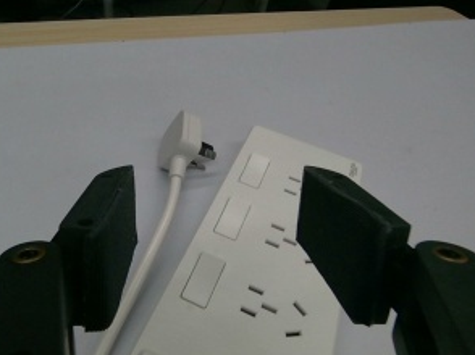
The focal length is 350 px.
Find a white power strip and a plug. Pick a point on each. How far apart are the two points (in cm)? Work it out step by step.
White power strip: pixel (241, 326), depth ≈ 16.6 cm
Plug: pixel (184, 152), depth ≈ 23.8 cm
Offset across the image ≈ 9.5 cm
Depth offset = 23.8 - 16.6 = 7.2 cm
Total distance = √(offset across the image² + depth offset²) = √(9.5² + 7.2²) = 11.9 cm
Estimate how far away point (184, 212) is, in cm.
23.8
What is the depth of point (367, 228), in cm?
7.9
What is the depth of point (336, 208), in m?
0.091
